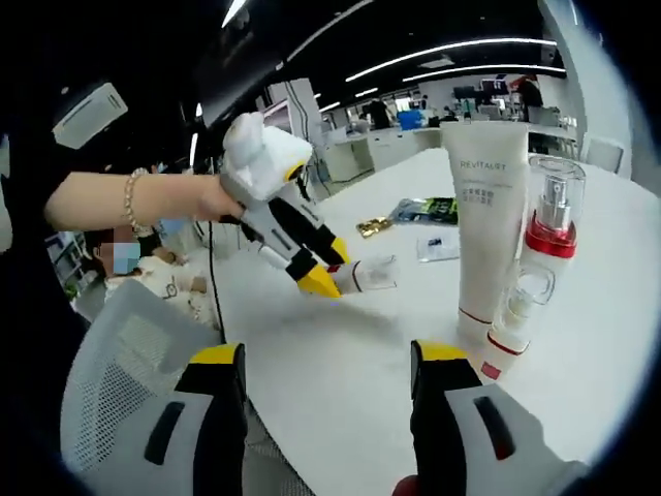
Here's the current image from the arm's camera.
Operator: What is the depth value of pixel (x=231, y=158)?
Robot: 0.164m
Operator: What's the distance from my viewpoint to pixel (x=497, y=341)?
Robot: 0.085m
Operator: I want to know how far pixel (x=438, y=137) is from the camera.
Robot: 2.282m
Operator: Checking: how far is pixel (x=420, y=327) from my camera right now?
Robot: 0.208m
Operator: How far away from the viewer does pixel (x=339, y=349) sit?
Robot: 0.220m
Operator: how far between pixel (x=497, y=341) and pixel (x=231, y=158)
Robot: 0.232m
Operator: Now determine: pixel (x=432, y=144) or pixel (x=398, y=174), which is farther from the camera?
Robot: Pixel (x=432, y=144)
